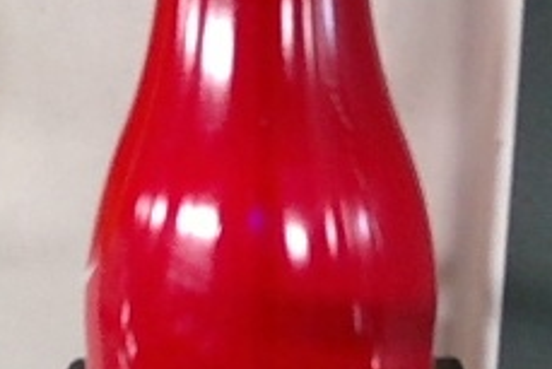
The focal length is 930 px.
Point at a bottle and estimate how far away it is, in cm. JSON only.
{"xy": [261, 278], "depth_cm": 10.5}
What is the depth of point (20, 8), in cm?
19.3
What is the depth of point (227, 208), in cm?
10.5
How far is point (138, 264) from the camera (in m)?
0.11
